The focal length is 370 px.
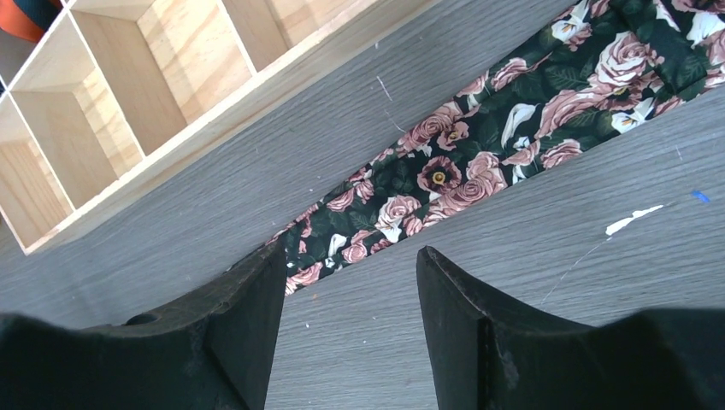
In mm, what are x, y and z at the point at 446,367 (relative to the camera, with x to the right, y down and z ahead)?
(24, 44, 102)

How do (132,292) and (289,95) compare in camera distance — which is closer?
(289,95)

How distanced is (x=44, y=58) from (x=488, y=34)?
1.016 feet

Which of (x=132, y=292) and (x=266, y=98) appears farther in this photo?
(x=132, y=292)

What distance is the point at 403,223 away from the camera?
0.231 metres

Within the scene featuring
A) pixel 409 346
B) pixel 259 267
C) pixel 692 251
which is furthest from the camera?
pixel 409 346

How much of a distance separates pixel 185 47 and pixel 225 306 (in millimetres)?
246

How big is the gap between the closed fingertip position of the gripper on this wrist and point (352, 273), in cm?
11.7

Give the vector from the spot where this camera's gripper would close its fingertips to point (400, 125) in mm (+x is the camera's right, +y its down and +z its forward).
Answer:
(28, -68, 71)

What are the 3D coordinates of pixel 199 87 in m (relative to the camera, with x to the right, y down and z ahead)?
(-0.116, -0.089, 0.269)

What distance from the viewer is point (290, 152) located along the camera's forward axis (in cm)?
25.7

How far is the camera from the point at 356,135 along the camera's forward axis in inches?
9.18

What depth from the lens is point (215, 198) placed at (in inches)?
11.71

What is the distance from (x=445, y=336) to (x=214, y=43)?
0.246 meters

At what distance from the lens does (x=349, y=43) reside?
0.195 m

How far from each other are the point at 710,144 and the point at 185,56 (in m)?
0.313

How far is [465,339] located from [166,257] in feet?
1.082

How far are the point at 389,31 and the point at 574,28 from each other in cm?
9.1

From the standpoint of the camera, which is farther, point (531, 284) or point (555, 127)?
point (531, 284)

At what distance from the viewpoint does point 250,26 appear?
20.3 centimetres

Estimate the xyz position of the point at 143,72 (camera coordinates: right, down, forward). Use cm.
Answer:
(-15.6, -10.0, 26.6)

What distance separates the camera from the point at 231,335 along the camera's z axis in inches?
3.35

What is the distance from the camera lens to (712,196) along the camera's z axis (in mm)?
169

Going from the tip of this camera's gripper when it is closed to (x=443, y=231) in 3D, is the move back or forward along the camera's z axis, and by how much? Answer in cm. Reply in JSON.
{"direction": "forward", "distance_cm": 7.8}

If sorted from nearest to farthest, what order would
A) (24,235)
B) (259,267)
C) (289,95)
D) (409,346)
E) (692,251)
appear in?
(259,267)
(692,251)
(289,95)
(409,346)
(24,235)

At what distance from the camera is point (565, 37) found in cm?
17.3

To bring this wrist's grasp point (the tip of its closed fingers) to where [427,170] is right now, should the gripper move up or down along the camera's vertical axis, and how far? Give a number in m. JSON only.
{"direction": "up", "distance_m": 0.041}
